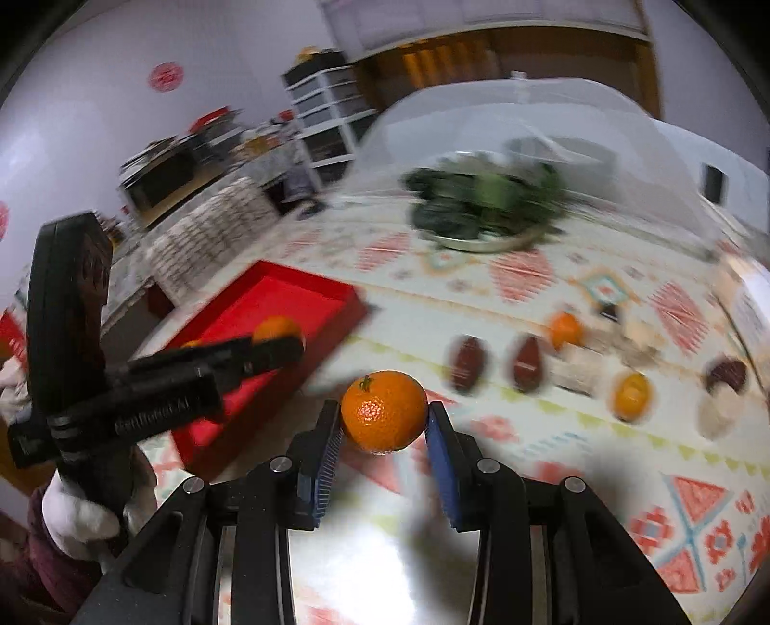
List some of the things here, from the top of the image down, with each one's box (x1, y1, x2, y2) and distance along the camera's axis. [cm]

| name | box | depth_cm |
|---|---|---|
| black microwave oven | [120, 135, 225, 229] | 93.7 |
| green leafy vegetable | [402, 165, 565, 239] | 30.7 |
| red tray | [166, 261, 367, 481] | 32.3 |
| dark red date | [450, 336, 487, 393] | 20.0 |
| beige food piece | [551, 344, 603, 395] | 16.2 |

